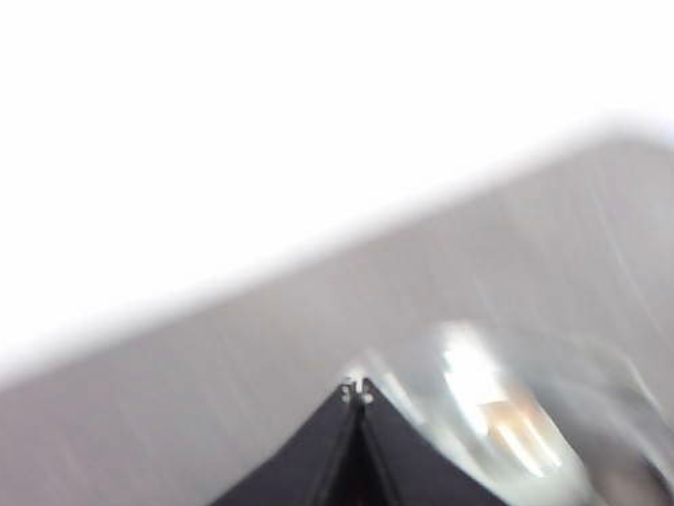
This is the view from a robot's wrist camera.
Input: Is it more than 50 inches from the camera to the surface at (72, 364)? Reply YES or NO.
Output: NO
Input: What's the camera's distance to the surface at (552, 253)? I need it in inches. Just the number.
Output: 29.3
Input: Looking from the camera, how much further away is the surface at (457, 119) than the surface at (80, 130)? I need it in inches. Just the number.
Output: 10.8
